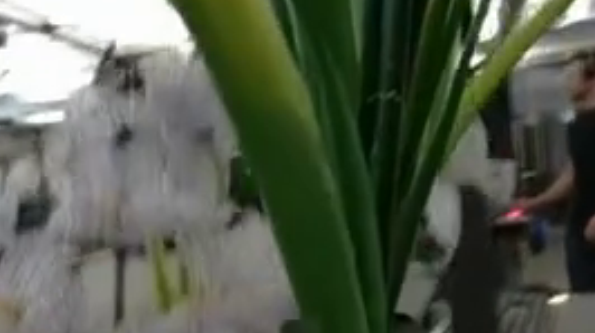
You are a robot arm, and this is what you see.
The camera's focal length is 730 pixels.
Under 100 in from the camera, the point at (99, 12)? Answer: No
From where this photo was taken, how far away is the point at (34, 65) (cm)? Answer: It's roughly 492.6 cm from the lens.
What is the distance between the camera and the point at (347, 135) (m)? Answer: It's 0.087 m away.
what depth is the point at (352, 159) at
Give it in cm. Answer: Somewhere near 8.7 cm.
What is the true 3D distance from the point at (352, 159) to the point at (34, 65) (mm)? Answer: About 5208 mm apart.
